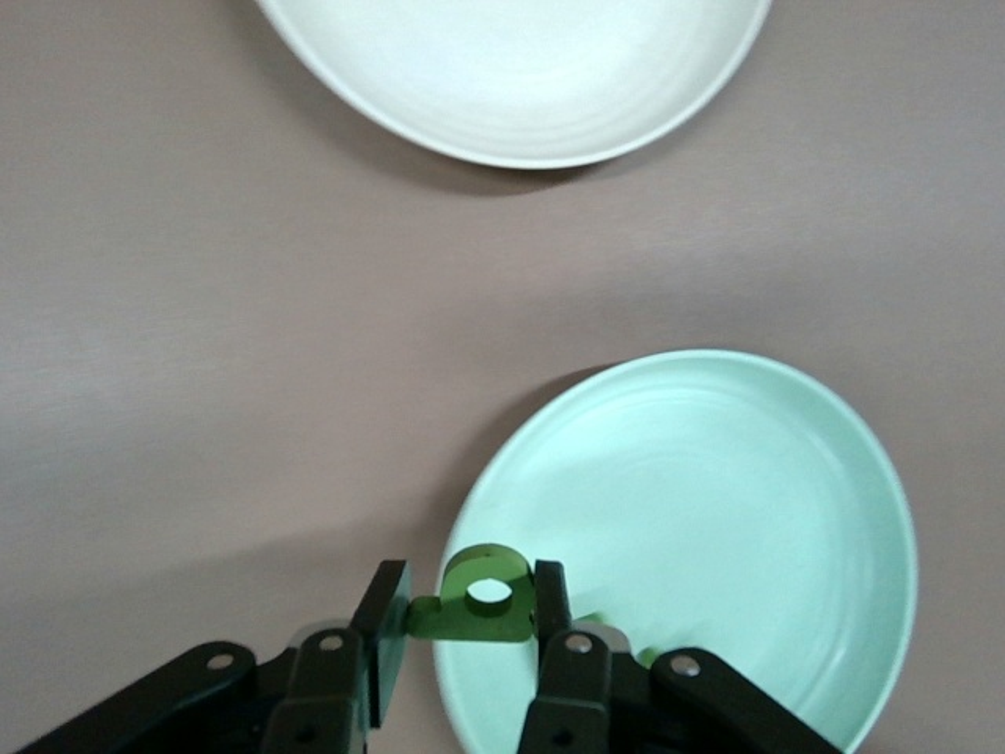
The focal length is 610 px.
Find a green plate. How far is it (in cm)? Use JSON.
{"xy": [719, 506], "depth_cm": 25.6}
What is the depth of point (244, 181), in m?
0.221
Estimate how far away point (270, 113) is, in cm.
22.1
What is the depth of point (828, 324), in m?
0.266
